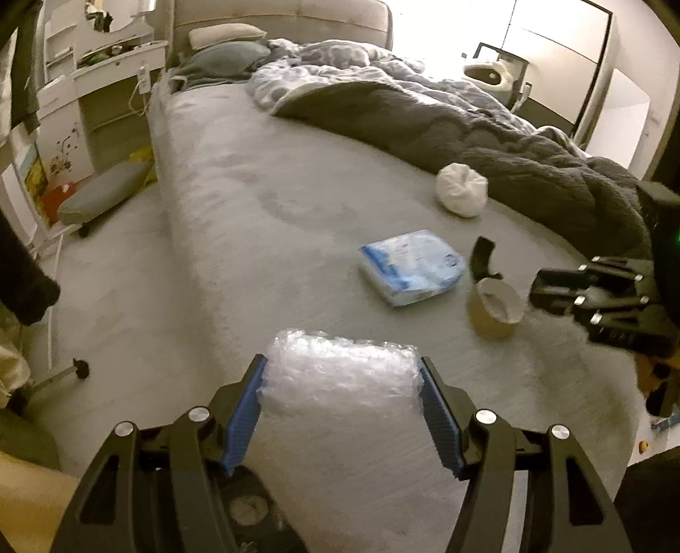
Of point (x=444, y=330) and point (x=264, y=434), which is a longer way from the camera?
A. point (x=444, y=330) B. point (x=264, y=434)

A. point (x=444, y=330)

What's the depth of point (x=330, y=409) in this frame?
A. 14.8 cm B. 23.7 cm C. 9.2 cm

C. 9.2 cm

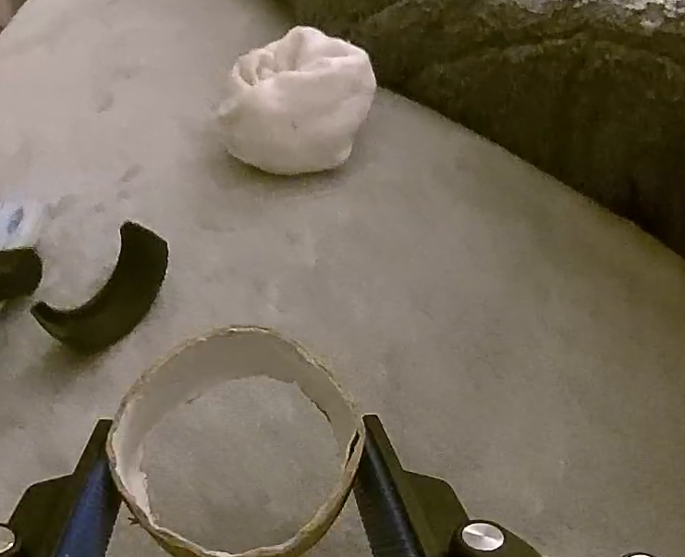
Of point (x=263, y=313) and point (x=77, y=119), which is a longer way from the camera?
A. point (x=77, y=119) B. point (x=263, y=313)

A. point (x=77, y=119)

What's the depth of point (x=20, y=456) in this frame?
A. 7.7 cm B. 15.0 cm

B. 15.0 cm

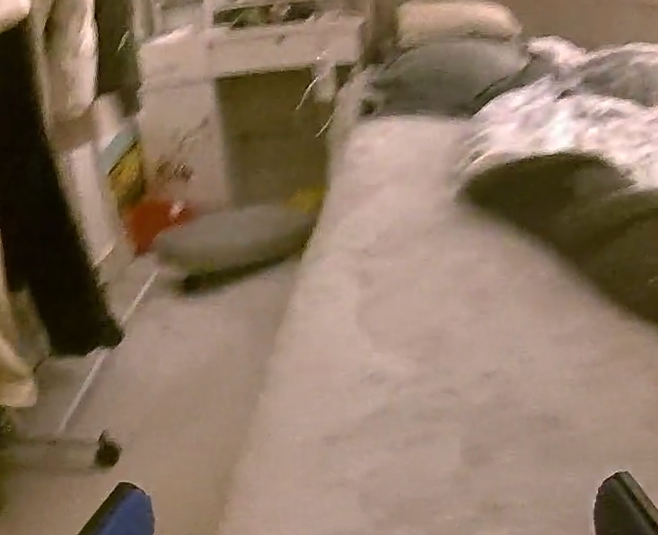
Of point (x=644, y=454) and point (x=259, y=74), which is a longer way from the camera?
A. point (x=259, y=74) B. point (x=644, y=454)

A. point (x=259, y=74)

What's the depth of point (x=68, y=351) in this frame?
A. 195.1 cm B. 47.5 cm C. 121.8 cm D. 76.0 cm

D. 76.0 cm

